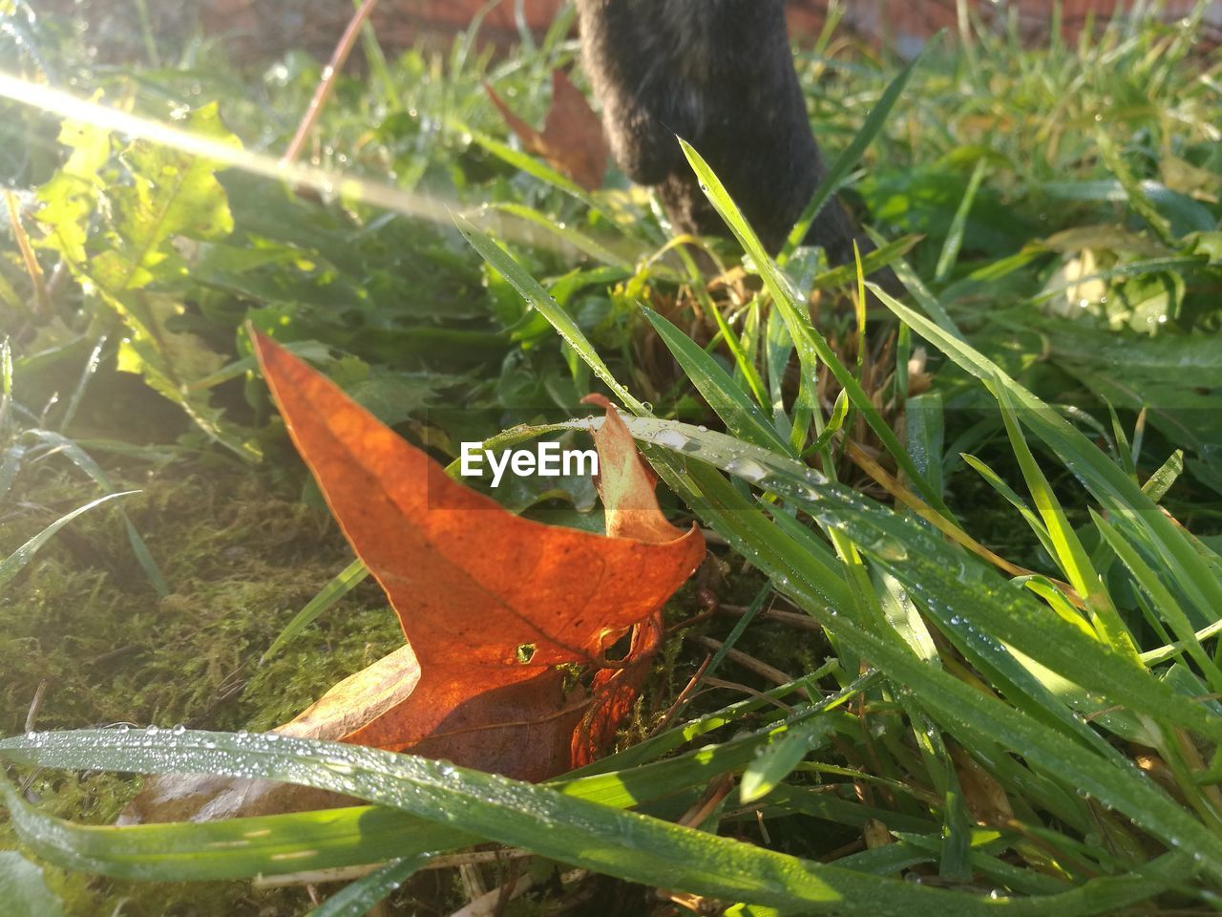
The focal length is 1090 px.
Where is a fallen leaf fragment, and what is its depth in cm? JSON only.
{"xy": [468, 607], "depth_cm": 16.6}
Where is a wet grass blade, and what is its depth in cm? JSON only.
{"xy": [848, 158], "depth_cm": 27.4}
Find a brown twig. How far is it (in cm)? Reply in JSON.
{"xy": [748, 662], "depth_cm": 20.9}
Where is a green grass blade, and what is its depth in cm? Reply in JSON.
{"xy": [804, 327], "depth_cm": 20.4}
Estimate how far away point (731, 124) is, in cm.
26.4
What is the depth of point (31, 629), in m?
0.23
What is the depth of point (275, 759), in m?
0.16
